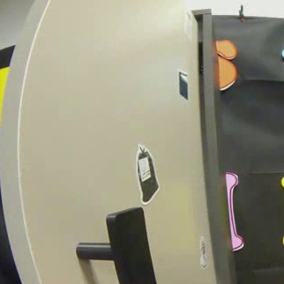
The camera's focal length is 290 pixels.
Q: how far away is point (x=272, y=140) from the camera in this shot
(Unit: cm) Return JSON.
A: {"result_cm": 94.1}
Q: How far does the camera sit from point (x=254, y=188) (cm)? Return JSON.
A: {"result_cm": 92.9}
Q: Point (x=267, y=202) — depth (cm)? Return JSON.
A: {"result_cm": 91.2}
Q: Next, the distance between point (x=254, y=183) and point (x=249, y=216). (Unit: cm) Return JSON.
A: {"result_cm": 13.4}
Q: Kindly provide the distance between point (x=272, y=140) and point (x=254, y=188). (Unit: cm) Return JSON.
A: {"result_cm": 20.6}
